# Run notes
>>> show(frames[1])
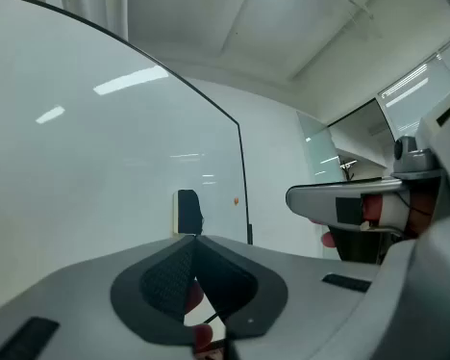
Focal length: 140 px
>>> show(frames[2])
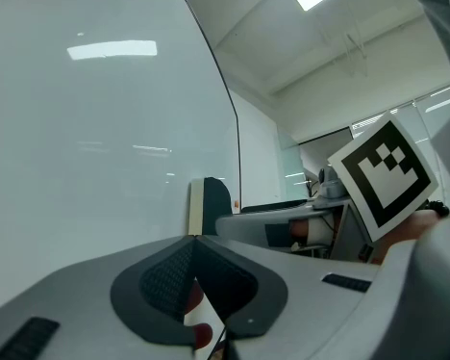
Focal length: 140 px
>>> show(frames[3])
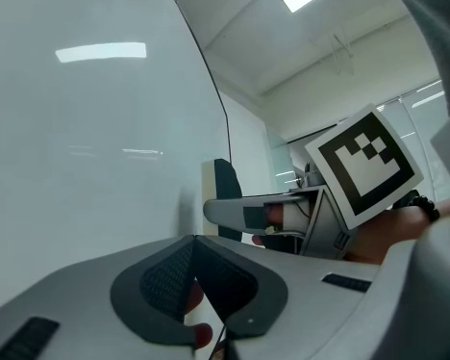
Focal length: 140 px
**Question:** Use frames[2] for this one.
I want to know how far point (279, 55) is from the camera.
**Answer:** 1.82 metres

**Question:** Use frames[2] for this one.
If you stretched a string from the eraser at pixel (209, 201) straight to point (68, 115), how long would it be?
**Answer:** 0.16 metres

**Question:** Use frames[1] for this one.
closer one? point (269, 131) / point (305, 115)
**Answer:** point (269, 131)

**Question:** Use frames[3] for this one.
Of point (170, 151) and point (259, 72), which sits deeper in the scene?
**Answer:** point (259, 72)

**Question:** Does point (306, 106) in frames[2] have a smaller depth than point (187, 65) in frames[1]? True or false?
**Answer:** false

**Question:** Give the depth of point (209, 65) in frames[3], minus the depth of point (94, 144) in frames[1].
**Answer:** 1.47 metres

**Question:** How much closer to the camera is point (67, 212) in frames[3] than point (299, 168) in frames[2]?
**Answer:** 2.43 metres

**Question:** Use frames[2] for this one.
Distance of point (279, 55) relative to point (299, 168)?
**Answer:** 1.93 metres

